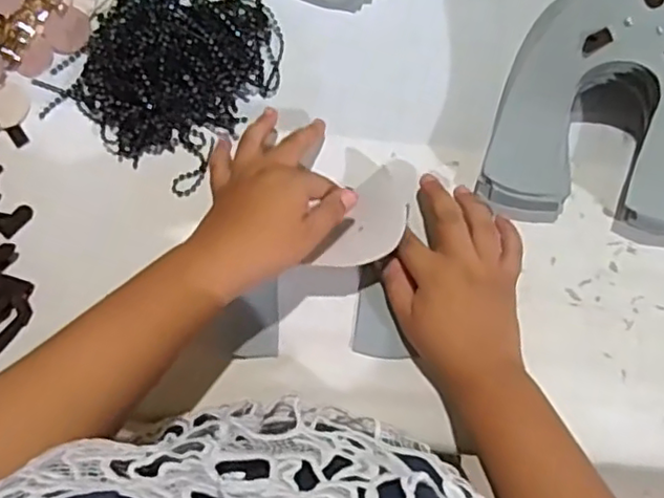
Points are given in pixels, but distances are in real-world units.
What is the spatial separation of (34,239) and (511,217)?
35.2 cm

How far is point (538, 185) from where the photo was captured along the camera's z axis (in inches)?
18.43

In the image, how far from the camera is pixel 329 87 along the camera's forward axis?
505mm

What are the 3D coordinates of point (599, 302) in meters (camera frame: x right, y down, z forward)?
(0.192, 0.037, 0.482)

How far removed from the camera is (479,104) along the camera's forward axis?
0.503 meters

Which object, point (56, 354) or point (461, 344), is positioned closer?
point (56, 354)

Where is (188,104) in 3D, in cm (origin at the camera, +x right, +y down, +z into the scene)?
(-11.0, -11.1, 48.7)

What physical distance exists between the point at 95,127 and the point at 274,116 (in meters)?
0.142

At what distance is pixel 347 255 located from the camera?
0.459m

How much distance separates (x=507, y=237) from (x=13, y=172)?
0.371 metres

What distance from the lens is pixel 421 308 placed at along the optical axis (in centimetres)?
43.8

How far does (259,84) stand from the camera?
50.0 centimetres

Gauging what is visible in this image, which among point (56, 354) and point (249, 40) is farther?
point (249, 40)

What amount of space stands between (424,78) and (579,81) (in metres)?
0.115

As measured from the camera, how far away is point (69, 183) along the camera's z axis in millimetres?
487

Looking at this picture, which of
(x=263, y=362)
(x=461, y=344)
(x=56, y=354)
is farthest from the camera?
(x=263, y=362)

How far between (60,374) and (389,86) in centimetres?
31.4

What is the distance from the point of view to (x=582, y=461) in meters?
0.396

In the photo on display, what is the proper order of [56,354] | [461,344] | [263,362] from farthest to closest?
[263,362], [461,344], [56,354]

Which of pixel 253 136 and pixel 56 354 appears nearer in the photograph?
pixel 56 354

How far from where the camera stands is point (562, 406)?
0.459 m

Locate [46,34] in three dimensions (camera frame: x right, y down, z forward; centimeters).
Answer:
(-22.5, -17.0, 49.7)

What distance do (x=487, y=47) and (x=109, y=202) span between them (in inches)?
12.43
